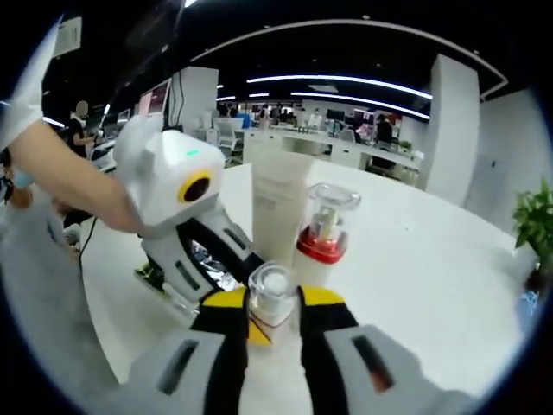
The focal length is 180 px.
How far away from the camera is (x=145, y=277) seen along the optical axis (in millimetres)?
214

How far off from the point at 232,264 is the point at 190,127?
4685 millimetres

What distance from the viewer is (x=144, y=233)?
0.358 feet

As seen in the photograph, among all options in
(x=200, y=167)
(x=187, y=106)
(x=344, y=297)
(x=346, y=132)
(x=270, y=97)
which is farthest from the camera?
(x=270, y=97)

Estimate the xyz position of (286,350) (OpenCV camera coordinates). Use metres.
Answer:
(0.013, 0.158, 0.153)

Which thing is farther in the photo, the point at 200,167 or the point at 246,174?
the point at 246,174

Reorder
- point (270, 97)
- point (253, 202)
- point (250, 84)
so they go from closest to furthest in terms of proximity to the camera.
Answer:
1. point (253, 202)
2. point (250, 84)
3. point (270, 97)

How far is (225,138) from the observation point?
3.30 meters

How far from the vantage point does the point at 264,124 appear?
13.750ft

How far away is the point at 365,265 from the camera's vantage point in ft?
0.92

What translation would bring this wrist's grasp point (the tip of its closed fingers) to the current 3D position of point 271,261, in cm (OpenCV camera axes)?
(-1.4, 0.0, 5.2)

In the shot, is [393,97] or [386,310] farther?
[393,97]

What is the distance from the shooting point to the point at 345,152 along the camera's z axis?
2.10 m

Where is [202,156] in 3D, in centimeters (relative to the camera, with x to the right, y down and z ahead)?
(-4.6, -3.2, 10.8)

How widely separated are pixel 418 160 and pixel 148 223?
508.2 centimetres

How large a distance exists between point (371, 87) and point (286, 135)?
3.70m

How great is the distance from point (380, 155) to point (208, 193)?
7.979 feet

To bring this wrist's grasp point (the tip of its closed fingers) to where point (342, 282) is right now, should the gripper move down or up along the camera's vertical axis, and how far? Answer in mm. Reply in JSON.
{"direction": "down", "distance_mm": 62}

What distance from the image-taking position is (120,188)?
0.313 feet

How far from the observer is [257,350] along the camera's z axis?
151mm

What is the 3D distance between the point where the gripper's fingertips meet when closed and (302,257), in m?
0.02

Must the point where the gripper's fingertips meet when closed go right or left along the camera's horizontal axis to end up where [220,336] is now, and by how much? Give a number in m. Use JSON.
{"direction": "left", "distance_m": 0.033}

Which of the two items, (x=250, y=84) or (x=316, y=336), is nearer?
(x=316, y=336)

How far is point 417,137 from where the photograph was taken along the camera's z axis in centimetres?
389.2

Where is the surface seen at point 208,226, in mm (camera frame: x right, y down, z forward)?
(-59, 17, 154)

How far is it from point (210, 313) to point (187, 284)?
5.5 centimetres

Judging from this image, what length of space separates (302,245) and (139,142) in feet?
0.45
